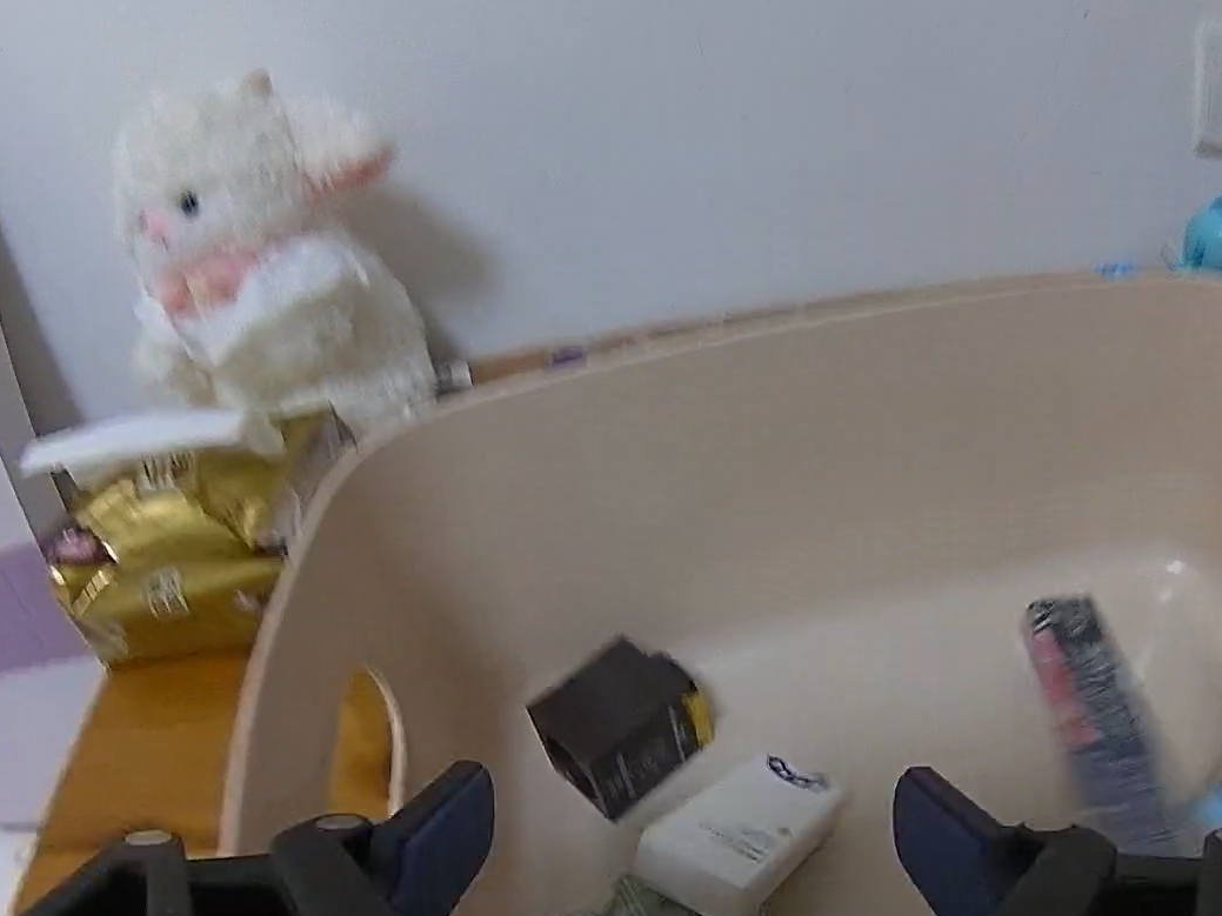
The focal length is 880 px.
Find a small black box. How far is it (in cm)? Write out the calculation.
Position in the image: (619, 727)
Opposite edges: (577, 668), (669, 777)
Apparent span = √((669 − 577)² + (777 − 668)²) = 143 px
Real span ≈ 4.4 cm
Distance from the camera = focal length × real span / apparent span = 880 × 4.4 / 143 = 27.1 cm
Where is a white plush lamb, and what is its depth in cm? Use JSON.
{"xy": [271, 262], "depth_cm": 36.3}
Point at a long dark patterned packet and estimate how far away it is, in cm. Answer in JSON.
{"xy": [1096, 721], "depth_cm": 23.9}
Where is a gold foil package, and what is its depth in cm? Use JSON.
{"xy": [166, 555], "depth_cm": 33.0}
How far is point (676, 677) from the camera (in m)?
0.264
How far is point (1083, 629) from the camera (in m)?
0.264
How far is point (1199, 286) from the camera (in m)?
0.242
